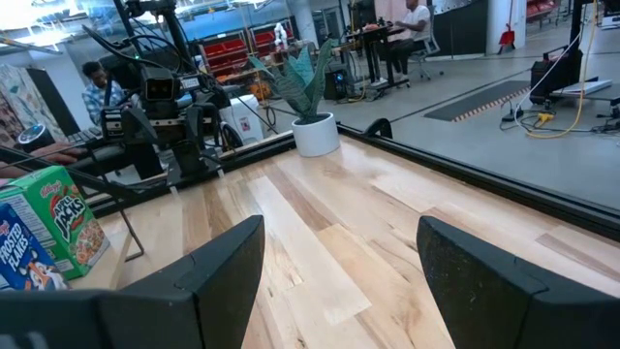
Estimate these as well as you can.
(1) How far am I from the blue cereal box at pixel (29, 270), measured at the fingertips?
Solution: Roughly 30.3 centimetres
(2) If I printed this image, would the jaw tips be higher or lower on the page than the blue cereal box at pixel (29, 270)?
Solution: Higher
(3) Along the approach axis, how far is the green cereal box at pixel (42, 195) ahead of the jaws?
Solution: Roughly 22.1 centimetres
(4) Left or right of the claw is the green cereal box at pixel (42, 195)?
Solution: Left
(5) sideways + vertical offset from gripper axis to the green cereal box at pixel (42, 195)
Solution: Left: 31.5 centimetres, then down: 8.5 centimetres
